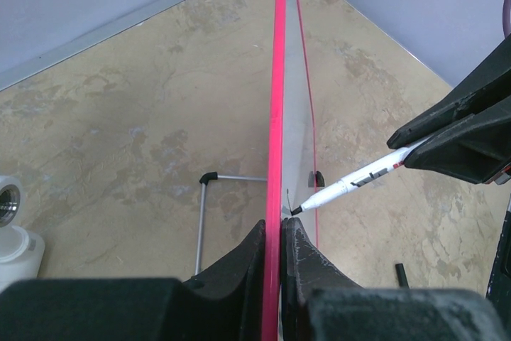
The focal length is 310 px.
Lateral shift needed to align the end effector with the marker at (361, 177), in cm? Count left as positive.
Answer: -4.7
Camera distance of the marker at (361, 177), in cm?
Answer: 18.2
